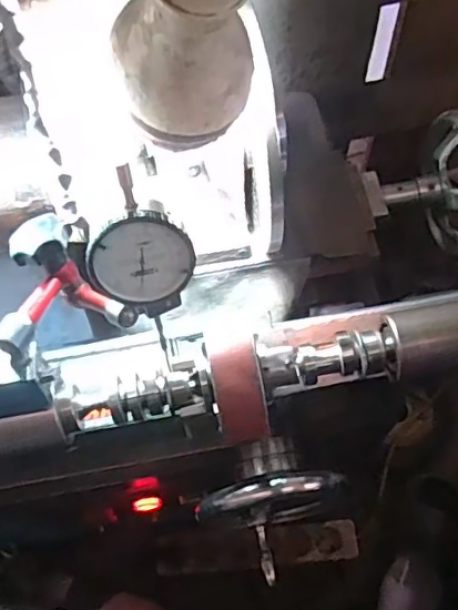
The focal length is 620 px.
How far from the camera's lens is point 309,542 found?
848mm

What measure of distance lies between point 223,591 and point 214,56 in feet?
2.387

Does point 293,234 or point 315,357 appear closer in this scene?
point 315,357

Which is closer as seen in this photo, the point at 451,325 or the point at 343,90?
the point at 451,325

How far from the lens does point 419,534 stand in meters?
0.837

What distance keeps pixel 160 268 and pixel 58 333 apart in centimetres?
28.2

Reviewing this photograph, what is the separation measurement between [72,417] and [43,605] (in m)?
0.537

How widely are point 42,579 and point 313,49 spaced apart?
0.757 metres

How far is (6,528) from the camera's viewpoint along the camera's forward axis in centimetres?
74.4

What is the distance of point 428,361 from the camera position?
0.397 m

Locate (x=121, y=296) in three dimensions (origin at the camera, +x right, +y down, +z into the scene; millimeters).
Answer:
(-59, -4, 344)

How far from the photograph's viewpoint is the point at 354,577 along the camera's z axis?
83.4 cm

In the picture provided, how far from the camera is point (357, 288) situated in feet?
1.992

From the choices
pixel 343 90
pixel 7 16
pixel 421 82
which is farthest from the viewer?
pixel 421 82

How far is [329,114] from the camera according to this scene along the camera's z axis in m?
0.827

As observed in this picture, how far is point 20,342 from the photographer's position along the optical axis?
0.351 metres

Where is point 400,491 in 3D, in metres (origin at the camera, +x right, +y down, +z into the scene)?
(0.247, 0.269, 0.864)

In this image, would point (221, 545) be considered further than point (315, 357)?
Yes

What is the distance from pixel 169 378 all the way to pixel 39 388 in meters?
0.082

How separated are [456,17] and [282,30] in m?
0.253

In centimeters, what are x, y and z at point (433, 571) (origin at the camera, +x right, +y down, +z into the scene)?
(28.1, 36.7, 81.5)

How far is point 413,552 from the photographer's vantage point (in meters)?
0.831

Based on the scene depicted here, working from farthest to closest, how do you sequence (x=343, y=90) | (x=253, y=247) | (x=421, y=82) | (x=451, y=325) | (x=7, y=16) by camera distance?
1. (x=421, y=82)
2. (x=343, y=90)
3. (x=253, y=247)
4. (x=451, y=325)
5. (x=7, y=16)
